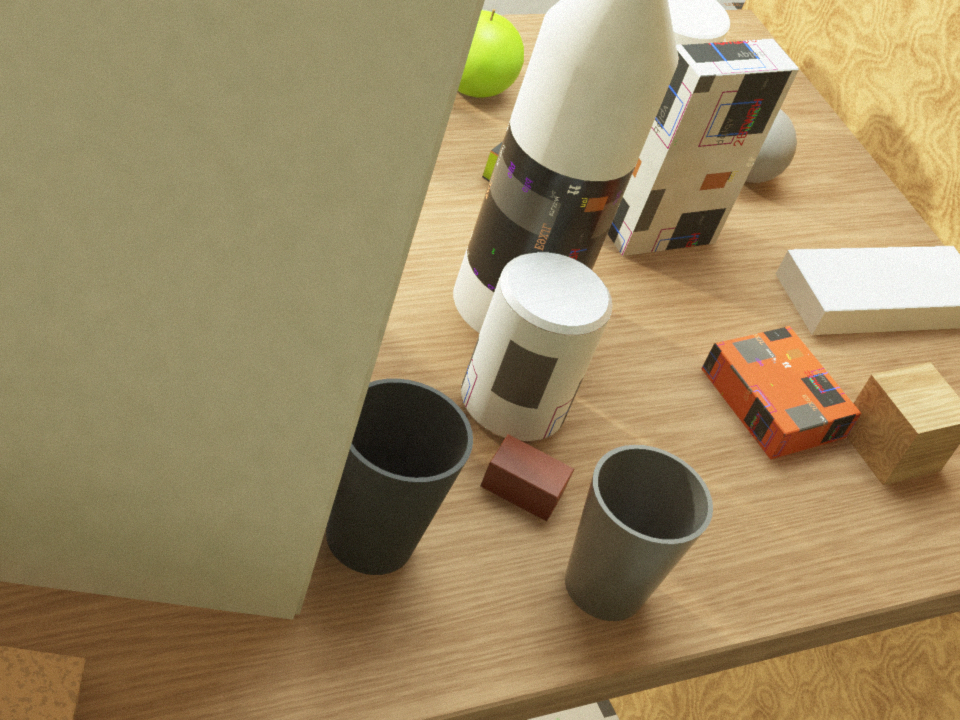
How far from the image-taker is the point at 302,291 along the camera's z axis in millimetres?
715

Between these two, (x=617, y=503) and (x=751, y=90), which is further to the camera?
(x=751, y=90)

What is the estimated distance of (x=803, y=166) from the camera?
1356mm

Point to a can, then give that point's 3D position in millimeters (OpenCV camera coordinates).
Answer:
(535, 346), at (35, -8, 974)

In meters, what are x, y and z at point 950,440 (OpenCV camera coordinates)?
(0.329, 0.056, 1.095)

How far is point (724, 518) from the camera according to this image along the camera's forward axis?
1039 millimetres

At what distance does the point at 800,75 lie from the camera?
4.793 ft

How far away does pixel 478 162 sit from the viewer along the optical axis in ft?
4.072

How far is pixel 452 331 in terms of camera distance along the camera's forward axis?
1.098m

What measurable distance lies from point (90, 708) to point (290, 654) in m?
0.114

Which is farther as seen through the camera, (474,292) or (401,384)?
(474,292)

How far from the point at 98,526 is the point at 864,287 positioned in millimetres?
644

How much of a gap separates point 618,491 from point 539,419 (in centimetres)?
9.3

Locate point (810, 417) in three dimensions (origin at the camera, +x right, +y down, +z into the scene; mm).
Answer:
(230, 40, 1088)

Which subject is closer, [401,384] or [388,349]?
[401,384]

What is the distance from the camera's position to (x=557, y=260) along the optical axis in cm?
100.6

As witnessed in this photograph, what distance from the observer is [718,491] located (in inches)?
41.54

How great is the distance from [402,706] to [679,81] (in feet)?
1.613
